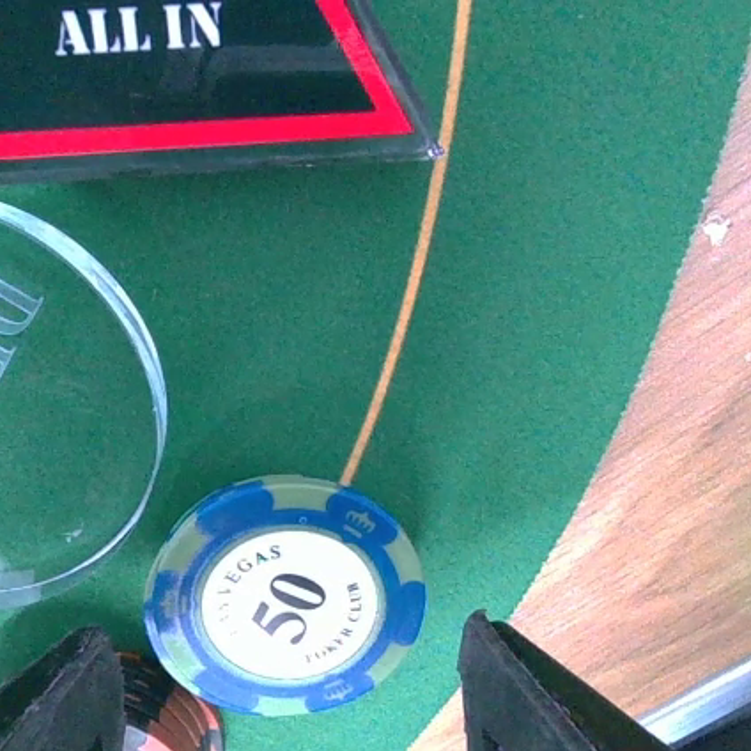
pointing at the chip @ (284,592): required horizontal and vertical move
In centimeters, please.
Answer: Left 0.1 cm, then up 0.7 cm
